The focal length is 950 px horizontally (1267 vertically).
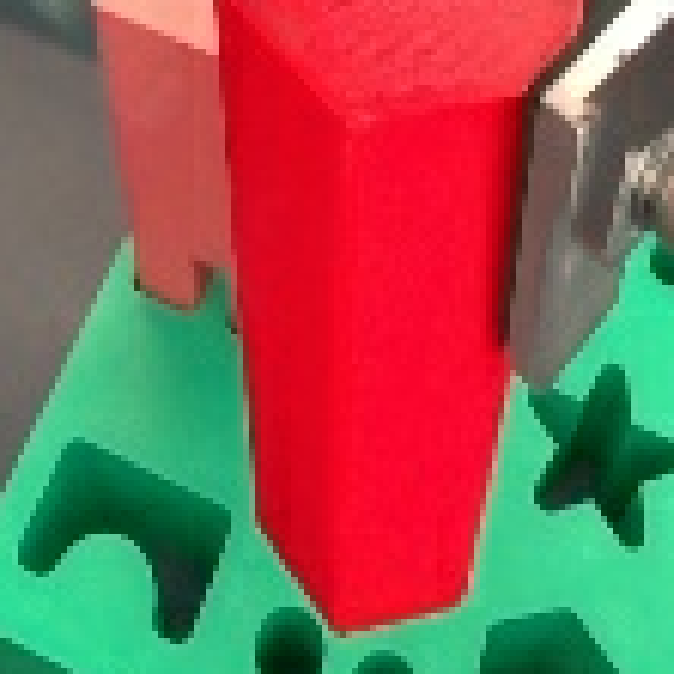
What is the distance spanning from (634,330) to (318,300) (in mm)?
248

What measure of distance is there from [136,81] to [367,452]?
16.4 cm

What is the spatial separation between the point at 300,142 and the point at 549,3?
1.43 inches

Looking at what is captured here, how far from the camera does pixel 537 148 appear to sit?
4.58 inches

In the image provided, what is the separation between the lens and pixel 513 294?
0.464 feet

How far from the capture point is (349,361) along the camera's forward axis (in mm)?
139

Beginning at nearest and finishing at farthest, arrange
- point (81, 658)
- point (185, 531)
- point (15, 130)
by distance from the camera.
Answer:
point (81, 658)
point (185, 531)
point (15, 130)

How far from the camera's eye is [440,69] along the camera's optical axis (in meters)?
0.12

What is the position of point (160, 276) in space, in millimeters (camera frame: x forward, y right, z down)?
(343, -63, -16)

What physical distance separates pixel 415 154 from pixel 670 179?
0.03 metres

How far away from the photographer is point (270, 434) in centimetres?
17.2

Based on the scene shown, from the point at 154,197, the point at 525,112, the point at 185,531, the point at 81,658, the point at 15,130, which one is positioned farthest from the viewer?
the point at 15,130

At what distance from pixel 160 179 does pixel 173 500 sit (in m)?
0.08

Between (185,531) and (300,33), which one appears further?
(185,531)

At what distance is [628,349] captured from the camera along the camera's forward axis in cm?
35.1

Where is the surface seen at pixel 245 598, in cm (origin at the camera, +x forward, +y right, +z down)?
(30.4, -2.9, 6.3)

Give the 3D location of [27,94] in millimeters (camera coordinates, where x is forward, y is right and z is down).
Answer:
(464, -149, -88)

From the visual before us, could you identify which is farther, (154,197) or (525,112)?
(154,197)

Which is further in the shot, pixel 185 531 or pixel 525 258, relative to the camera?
pixel 185 531

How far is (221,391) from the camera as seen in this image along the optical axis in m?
0.34

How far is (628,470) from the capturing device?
356 mm

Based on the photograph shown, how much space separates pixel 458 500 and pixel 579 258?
0.06 m

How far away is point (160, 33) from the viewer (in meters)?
0.27
